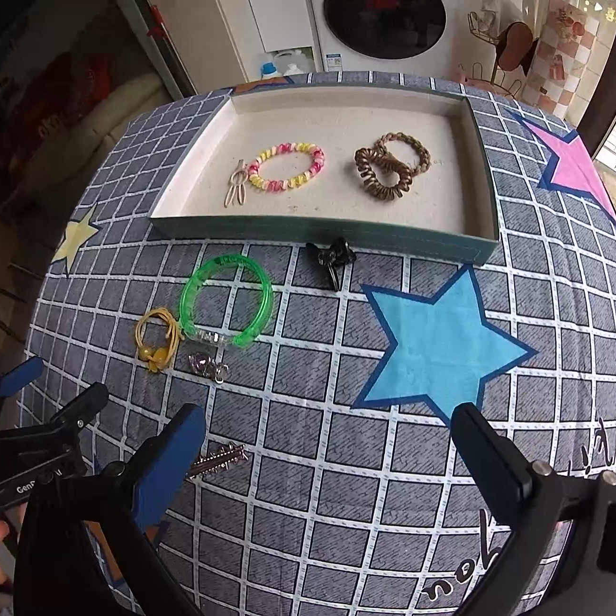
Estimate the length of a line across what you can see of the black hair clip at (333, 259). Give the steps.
Real size ~ 2.3 cm
Endpoints: (323, 266), (351, 249)
Apparent size = sqrt((351 - 323)**2 + (266 - 249)**2) = 33 px
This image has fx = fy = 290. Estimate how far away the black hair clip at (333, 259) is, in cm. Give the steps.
Distance from the camera = focal length * real size / apparent size = 290 * 2.3 / 33 = 20.2 cm
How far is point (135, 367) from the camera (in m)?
0.211
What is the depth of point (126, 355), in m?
0.216
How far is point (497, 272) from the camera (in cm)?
19.6
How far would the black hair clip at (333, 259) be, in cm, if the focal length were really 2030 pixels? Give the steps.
Distance from the camera = focal length * real size / apparent size = 2030 * 2.3 / 33 = 141.5 cm
